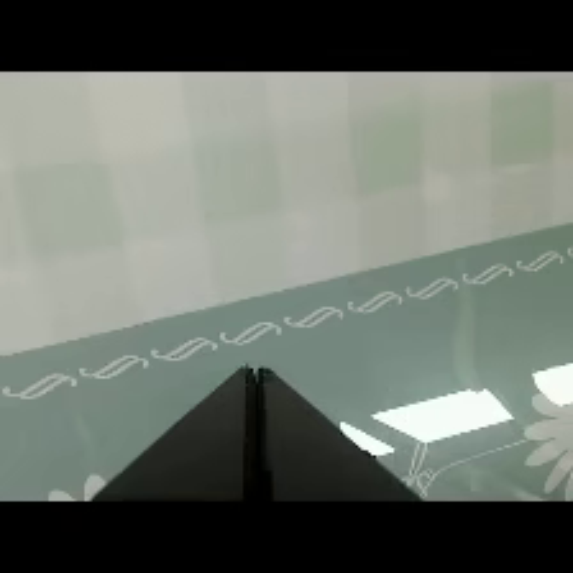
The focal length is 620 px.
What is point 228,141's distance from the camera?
28.3cm

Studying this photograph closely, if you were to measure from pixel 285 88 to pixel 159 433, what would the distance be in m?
0.180

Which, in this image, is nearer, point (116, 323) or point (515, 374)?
point (116, 323)

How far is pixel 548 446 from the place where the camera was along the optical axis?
0.398 metres

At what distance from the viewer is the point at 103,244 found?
279 mm

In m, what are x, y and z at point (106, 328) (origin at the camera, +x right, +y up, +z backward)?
(-0.076, -0.015, -0.290)

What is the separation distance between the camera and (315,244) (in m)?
0.311

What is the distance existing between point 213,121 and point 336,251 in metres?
0.090

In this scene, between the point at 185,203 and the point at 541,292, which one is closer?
the point at 185,203

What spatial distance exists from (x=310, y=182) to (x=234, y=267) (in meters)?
0.056

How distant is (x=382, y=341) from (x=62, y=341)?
16.7 cm

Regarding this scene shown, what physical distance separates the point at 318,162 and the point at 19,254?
14.5 cm

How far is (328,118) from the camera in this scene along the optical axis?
0.963ft

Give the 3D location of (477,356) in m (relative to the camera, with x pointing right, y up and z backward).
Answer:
(0.123, -0.035, -0.361)

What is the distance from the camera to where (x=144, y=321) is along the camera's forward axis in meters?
0.295

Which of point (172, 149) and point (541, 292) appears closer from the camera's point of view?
point (172, 149)

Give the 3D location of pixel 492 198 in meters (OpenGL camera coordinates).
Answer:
(0.123, 0.053, -0.334)

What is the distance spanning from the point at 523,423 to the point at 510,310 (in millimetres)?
78

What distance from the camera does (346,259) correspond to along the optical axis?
0.318 metres

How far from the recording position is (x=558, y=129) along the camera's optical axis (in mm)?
334

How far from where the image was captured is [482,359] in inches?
14.25
